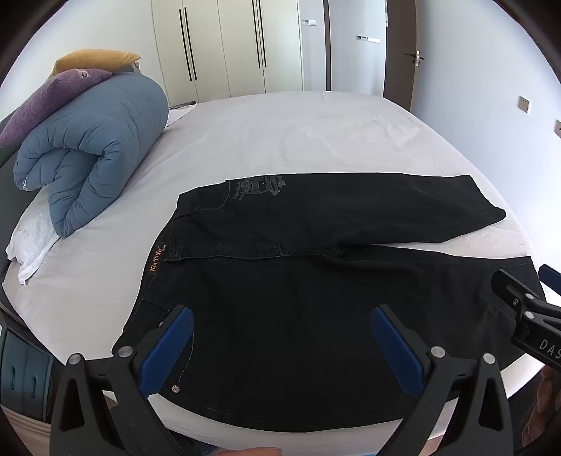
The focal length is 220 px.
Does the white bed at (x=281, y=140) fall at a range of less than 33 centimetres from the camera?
nope
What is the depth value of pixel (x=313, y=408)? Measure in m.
0.184 metres
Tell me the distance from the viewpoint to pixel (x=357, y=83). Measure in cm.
226.6 centimetres
